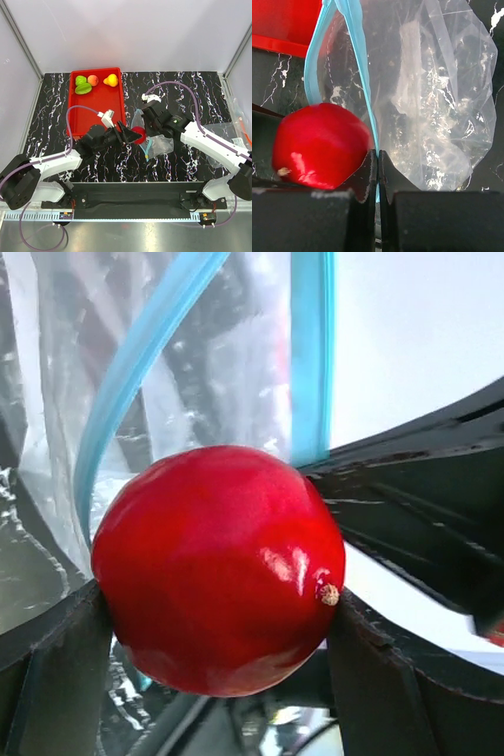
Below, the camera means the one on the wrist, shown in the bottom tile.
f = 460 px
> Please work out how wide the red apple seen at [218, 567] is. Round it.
7 cm
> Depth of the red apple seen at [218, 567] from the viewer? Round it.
11 cm
